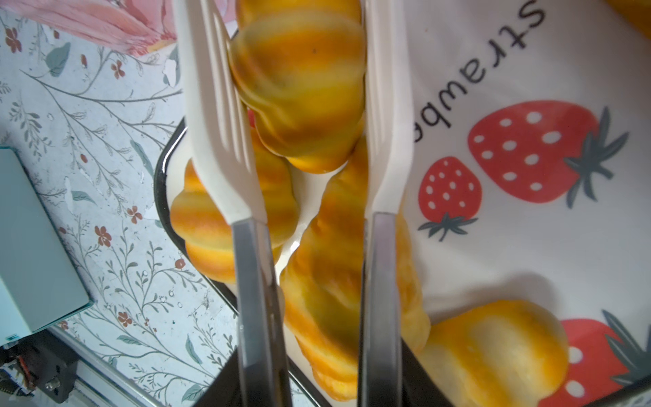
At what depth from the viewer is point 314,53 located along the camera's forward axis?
3.07 inches

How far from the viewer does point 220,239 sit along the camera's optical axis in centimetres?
11.1

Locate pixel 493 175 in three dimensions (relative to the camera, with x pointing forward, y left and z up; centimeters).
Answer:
(12.0, -9.0, 1.1)

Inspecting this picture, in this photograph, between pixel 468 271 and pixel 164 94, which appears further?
pixel 164 94

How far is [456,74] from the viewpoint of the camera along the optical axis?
115mm

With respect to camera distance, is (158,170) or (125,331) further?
(125,331)

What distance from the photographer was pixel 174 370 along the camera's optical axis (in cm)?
21.3

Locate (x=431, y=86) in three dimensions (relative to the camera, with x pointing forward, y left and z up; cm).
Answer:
(11.9, -5.7, 5.5)

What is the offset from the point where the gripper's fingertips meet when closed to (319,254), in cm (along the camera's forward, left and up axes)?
(1.7, 0.1, 2.5)

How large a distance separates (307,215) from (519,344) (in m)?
0.124

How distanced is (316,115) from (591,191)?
0.139 meters

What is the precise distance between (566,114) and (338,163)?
0.111 meters

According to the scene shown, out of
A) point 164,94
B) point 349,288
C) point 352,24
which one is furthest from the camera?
point 164,94

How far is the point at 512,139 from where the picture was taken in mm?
115

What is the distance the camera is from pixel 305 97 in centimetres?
8.2

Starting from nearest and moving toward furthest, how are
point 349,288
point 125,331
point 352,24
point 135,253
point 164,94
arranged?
point 352,24 < point 349,288 < point 164,94 < point 135,253 < point 125,331

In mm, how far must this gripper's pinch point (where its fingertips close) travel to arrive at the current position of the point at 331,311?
11

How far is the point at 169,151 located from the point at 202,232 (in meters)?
0.072

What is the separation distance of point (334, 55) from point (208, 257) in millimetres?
107

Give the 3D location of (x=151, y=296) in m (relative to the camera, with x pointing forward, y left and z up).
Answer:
(0.202, 0.153, -0.082)

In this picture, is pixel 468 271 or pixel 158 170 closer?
pixel 468 271

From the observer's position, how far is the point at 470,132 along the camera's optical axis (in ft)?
0.390

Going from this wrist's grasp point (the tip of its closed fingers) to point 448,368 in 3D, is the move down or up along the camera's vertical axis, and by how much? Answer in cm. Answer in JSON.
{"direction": "down", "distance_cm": 3.0}

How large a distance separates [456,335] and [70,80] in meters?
0.318

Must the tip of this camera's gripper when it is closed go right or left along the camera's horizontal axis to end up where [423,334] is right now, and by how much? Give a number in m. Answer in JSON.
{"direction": "right", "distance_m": 0.050}

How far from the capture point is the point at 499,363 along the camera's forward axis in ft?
0.354

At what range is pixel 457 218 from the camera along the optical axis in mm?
128
